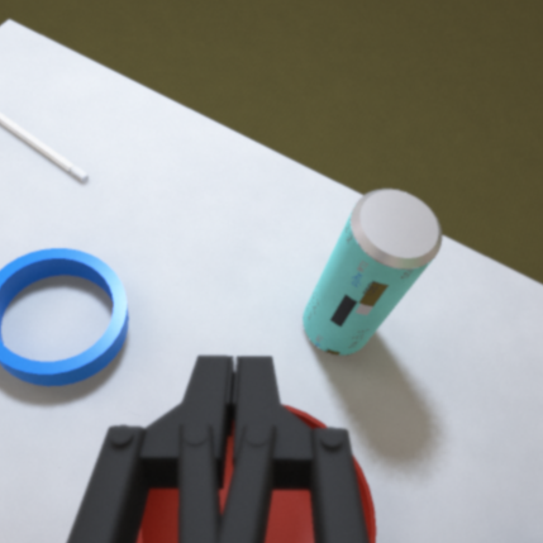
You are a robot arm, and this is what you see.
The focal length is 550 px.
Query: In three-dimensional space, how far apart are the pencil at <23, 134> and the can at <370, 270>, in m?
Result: It comes to 0.314m.
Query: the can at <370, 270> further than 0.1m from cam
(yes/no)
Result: Yes.
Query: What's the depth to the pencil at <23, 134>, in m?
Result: The pencil at <23, 134> sits about 0.450m away.
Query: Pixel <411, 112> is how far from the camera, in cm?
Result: 145.8cm, roughly.
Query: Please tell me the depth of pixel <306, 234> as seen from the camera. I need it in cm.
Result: That's 45.5cm.
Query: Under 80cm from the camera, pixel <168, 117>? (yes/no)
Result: Yes.
